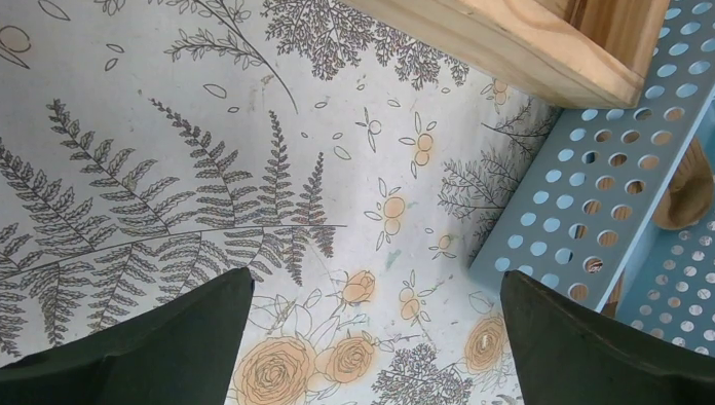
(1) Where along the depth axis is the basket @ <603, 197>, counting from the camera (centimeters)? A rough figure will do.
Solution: That's 22cm.
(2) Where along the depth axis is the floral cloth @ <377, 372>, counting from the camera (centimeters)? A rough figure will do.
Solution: That's 24cm.
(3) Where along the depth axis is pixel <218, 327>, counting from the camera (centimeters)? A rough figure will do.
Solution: That's 12cm.
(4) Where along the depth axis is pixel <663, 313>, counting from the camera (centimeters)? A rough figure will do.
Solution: That's 34cm.
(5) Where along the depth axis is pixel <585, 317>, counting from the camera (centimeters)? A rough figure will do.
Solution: That's 10cm.
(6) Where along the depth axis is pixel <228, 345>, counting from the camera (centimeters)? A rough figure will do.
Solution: That's 13cm.
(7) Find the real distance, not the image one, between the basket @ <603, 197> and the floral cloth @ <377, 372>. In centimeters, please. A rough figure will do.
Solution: My estimate is 15cm.
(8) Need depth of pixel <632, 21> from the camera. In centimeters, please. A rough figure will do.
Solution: 22cm, roughly.
